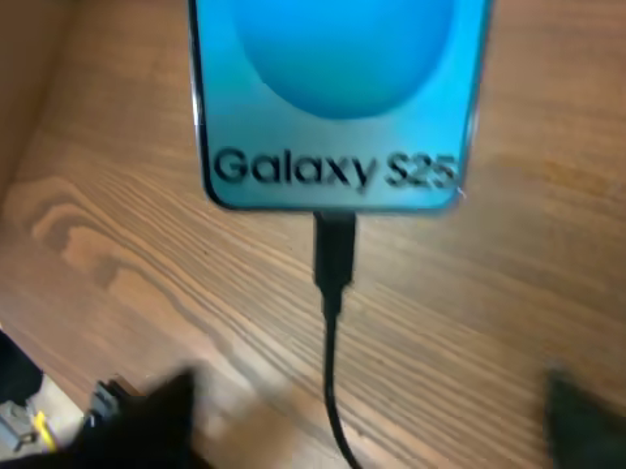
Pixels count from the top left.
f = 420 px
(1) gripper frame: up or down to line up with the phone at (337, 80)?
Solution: Go up.
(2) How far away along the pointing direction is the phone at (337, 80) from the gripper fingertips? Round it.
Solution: Still 4 cm.
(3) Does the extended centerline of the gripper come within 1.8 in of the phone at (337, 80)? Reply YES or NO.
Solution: NO.
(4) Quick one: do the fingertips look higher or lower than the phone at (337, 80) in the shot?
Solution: In the shot, the fingertips appear lower than the phone at (337, 80).
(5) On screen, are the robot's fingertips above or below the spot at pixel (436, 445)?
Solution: In the photo, the robot's fingertips are above the spot at pixel (436, 445).
